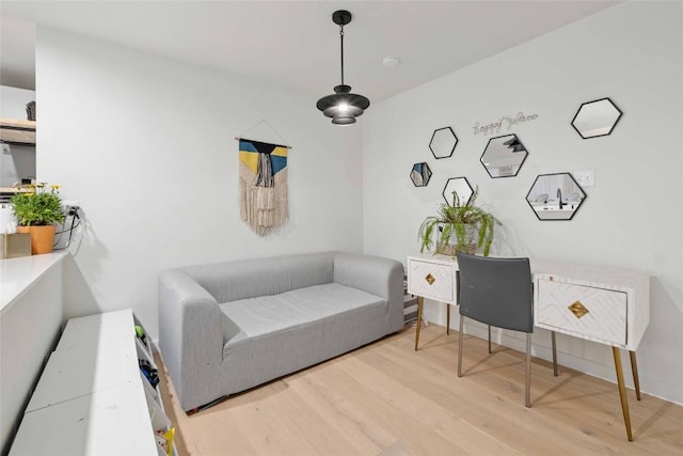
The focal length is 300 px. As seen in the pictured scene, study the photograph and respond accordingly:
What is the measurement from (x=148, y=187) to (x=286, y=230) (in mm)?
1268

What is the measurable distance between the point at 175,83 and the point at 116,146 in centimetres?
70

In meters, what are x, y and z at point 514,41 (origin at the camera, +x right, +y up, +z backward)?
(1.32, 1.42, -2.27)

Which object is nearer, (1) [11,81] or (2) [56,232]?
(2) [56,232]

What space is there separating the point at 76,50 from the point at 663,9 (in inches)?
148

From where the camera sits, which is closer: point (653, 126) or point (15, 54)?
point (653, 126)

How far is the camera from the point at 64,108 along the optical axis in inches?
80.4

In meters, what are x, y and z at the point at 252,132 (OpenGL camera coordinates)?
(-0.86, 0.92, -2.88)

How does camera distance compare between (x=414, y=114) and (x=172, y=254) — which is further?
(x=414, y=114)

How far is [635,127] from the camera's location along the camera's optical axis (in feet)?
6.11

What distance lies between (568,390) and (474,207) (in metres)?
1.45

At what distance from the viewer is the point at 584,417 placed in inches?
65.2

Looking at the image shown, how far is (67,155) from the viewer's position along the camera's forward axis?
6.76 ft

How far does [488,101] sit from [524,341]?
2.01 meters

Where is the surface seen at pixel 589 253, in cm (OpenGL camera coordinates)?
(172, -18, -206)

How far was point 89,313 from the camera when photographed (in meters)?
2.14

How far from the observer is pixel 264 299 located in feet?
8.52

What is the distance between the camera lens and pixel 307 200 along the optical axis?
328 centimetres

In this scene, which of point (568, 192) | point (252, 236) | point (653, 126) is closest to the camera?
point (653, 126)

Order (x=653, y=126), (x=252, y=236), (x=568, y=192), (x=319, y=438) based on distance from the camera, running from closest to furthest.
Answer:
(x=319, y=438)
(x=653, y=126)
(x=568, y=192)
(x=252, y=236)

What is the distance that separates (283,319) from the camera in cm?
214

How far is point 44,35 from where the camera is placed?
6.49ft

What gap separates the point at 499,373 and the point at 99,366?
2437 mm
